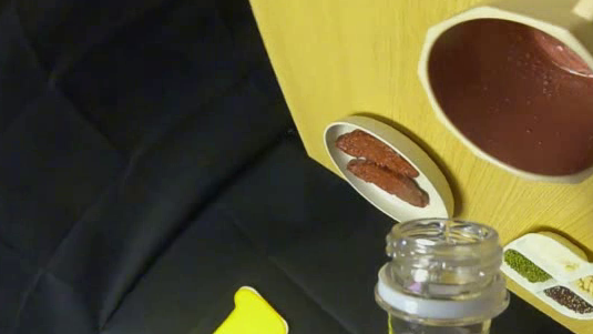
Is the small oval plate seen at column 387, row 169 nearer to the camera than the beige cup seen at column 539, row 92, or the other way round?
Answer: the beige cup
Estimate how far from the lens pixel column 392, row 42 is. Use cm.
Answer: 29.7 centimeters
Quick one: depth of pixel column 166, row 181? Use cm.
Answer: 91.6 centimeters
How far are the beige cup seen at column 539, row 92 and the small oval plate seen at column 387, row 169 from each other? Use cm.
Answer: 32.1 centimeters
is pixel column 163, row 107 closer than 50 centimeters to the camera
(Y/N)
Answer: N
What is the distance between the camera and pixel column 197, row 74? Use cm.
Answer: 86.2 centimeters
